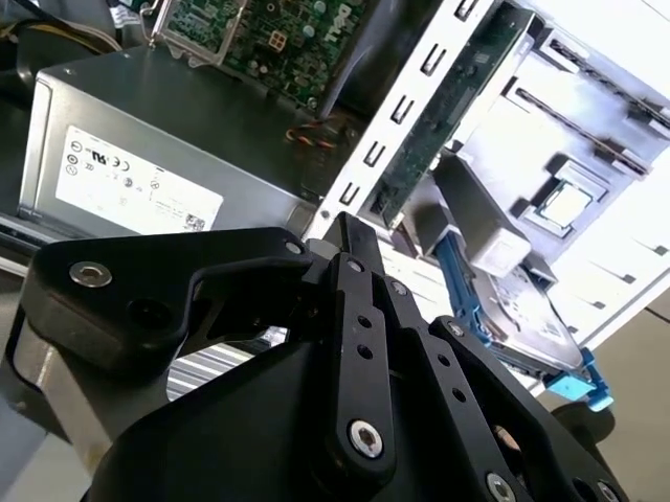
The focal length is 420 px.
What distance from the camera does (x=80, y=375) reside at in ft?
0.21

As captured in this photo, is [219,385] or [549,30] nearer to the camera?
[219,385]

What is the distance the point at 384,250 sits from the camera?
0.41 metres

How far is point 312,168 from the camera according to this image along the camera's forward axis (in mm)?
250

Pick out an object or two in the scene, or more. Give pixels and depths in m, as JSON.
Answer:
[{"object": "ram", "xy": [445, 110], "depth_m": 0.285}]

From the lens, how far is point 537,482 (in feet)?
0.27

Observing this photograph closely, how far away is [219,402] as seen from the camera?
65 mm

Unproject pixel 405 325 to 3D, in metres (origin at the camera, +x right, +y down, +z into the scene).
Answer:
(0.018, 0.019, 0.106)

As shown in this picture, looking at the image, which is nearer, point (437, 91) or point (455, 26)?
point (455, 26)

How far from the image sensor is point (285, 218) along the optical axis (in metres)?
0.22

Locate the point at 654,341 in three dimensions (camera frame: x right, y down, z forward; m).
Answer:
(1.249, 0.356, 1.595)

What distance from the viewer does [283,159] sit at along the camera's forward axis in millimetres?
240

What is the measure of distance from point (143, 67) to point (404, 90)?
16.7cm

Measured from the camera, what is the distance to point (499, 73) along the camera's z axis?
25.0 cm

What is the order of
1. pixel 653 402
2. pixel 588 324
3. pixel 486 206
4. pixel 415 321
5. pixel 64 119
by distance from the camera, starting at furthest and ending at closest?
pixel 653 402
pixel 588 324
pixel 486 206
pixel 64 119
pixel 415 321

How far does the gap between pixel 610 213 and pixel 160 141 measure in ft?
1.28

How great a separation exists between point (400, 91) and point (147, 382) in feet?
0.47

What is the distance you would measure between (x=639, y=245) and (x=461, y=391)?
42.3 cm
